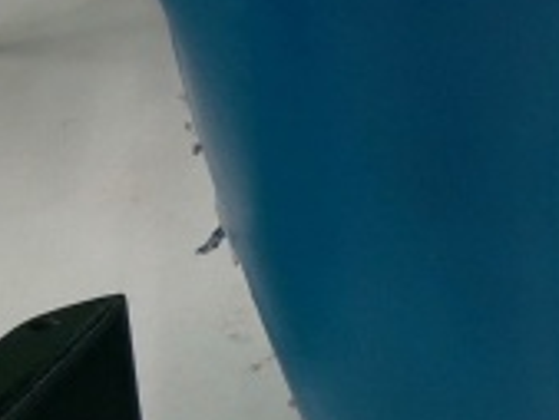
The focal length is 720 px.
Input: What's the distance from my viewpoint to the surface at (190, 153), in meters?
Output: Around 0.292 m.
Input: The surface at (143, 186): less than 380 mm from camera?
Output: Yes.
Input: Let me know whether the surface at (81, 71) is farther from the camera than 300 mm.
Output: Yes.
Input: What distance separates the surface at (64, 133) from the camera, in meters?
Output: Around 0.331 m.
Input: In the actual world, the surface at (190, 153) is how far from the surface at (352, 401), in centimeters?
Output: Around 23.6 cm.
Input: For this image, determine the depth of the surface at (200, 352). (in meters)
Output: Around 0.206 m.
